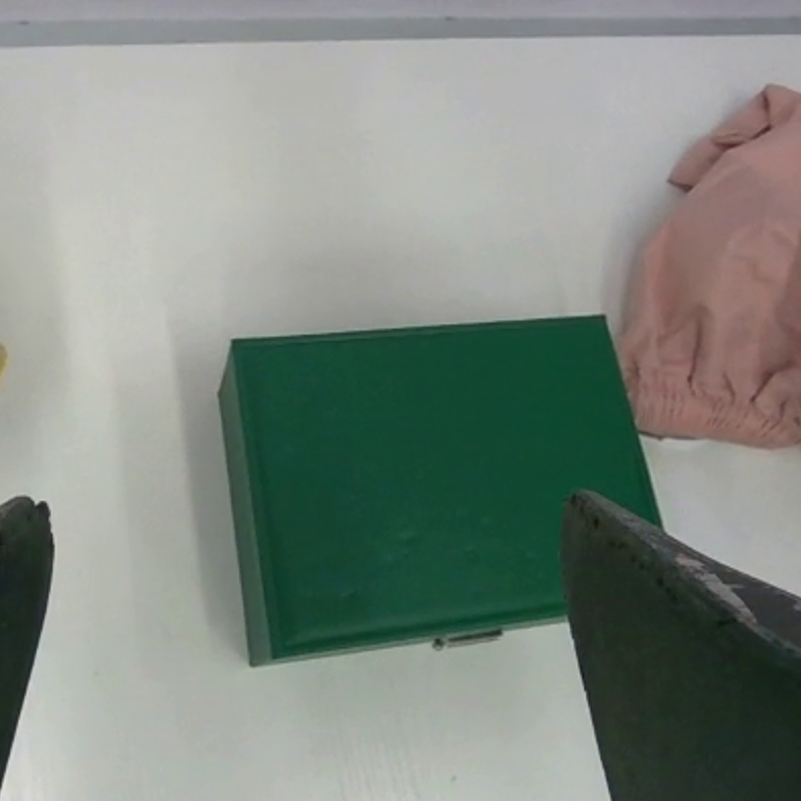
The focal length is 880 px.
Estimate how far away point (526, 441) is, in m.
0.49
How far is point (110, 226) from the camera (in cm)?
58.1
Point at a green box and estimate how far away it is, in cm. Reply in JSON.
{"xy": [416, 439], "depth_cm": 47.4}
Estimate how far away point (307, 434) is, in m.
0.46
